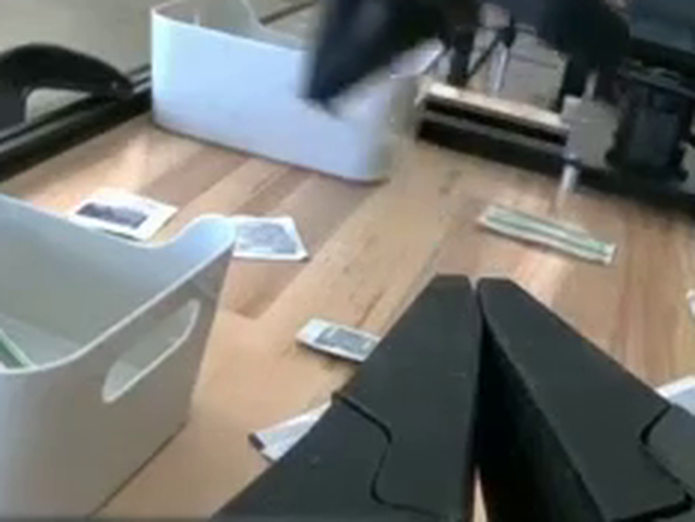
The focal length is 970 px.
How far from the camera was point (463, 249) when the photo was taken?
1.956 ft

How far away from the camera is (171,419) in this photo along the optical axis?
377mm

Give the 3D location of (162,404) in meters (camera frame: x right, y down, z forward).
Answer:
(-0.067, 0.052, 0.364)

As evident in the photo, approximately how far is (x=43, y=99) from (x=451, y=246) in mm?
299

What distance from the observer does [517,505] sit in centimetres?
8.4

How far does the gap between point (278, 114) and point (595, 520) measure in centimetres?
61.7

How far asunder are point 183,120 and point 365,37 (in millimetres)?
326

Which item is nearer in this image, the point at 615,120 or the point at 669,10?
the point at 669,10

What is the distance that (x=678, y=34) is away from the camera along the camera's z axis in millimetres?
661

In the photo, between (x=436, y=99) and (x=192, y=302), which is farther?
(x=436, y=99)

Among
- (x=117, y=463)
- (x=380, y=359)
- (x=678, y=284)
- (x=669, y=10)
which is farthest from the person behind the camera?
(x=669, y=10)

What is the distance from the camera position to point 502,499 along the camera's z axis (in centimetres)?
8.8

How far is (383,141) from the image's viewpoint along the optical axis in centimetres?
66.2

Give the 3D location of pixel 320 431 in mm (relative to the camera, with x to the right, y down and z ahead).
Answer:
(-2, 12, 72)

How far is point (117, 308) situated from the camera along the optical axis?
16.21 inches

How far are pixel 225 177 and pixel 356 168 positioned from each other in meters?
0.09

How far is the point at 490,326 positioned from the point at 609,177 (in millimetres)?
668

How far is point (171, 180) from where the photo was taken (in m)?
0.61

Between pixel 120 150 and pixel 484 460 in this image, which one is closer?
pixel 484 460

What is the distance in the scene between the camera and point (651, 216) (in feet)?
2.31

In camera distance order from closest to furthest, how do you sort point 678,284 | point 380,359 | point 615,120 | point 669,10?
1. point 380,359
2. point 678,284
3. point 669,10
4. point 615,120

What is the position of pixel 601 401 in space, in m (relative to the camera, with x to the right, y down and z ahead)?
(0.020, 0.011, 0.075)

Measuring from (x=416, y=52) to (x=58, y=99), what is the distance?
35.0 centimetres
